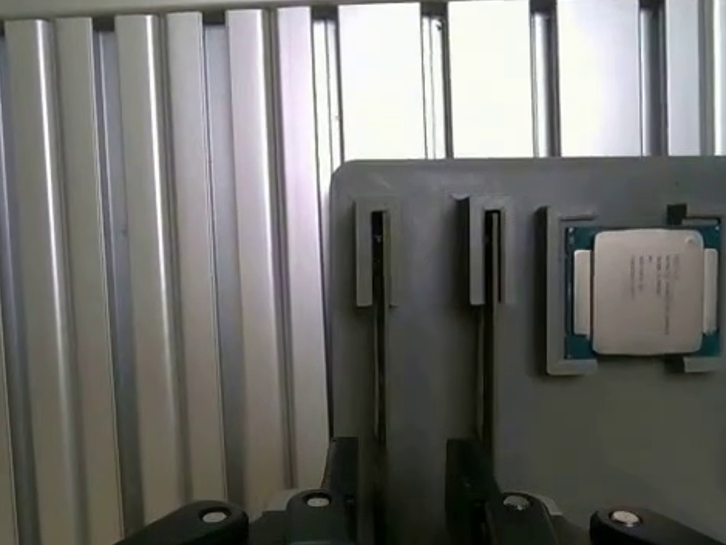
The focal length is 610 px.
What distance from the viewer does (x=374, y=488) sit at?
21.9cm

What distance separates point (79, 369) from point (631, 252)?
0.201 meters

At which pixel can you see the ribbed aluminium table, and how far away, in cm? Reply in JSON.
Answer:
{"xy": [94, 292], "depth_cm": 22.4}

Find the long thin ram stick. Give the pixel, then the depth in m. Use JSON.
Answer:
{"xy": [380, 369], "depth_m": 0.217}

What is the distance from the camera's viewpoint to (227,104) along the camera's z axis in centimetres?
22.6

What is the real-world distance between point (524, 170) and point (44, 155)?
17.5 cm

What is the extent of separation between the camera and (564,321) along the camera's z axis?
20.7 cm

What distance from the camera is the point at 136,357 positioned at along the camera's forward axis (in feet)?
0.736

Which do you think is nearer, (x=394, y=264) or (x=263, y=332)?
(x=394, y=264)

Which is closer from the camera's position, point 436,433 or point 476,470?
point 476,470

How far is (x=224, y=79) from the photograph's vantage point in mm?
226

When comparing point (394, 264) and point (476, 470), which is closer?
point (476, 470)

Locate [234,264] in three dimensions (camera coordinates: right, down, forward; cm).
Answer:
(-4.8, -0.3, 22.6)

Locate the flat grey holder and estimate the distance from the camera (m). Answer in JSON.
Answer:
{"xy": [634, 446], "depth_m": 0.219}

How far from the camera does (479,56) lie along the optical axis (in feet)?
0.735

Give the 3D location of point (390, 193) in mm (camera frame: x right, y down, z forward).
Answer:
(9, -28, 217)

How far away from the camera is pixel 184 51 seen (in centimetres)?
22.3

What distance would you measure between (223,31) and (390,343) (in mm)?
131

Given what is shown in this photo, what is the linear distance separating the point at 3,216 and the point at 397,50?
0.520ft

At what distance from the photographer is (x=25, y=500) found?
22.5 centimetres
